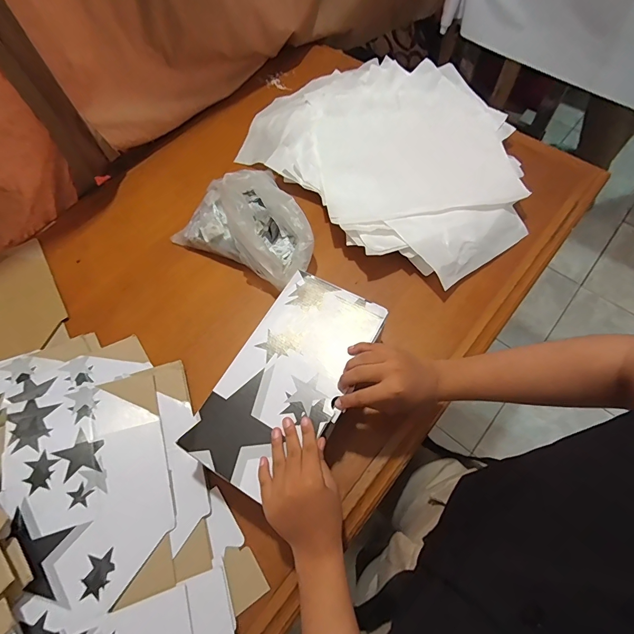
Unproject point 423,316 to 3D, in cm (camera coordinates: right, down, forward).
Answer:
(17.3, 0.0, 61.0)

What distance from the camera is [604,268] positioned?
1491 mm

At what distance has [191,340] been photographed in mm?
622

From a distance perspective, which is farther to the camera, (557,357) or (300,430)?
(300,430)

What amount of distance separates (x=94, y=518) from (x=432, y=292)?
1.887 ft

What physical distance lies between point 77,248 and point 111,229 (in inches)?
2.74

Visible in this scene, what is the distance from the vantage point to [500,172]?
663 mm

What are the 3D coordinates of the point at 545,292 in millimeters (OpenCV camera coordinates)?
(863, -93, 1416)

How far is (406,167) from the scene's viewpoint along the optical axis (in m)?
0.685

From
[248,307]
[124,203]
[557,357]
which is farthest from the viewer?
[124,203]

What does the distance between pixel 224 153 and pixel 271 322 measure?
47.7 centimetres

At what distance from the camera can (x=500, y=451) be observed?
1.203 m

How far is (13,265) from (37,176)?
168mm

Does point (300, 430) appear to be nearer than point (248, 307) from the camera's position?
Yes

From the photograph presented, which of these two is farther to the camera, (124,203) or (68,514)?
(124,203)

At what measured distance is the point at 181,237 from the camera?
0.686m

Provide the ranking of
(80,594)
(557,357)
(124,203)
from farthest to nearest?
(124,203), (80,594), (557,357)

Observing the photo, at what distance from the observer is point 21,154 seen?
0.623 m

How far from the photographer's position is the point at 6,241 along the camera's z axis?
0.711m

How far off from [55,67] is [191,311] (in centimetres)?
43.8

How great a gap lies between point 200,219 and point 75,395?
0.339m

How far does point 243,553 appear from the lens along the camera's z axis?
0.486 m

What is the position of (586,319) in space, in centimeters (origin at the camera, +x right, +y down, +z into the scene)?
(98.6, 1.1, 136.9)
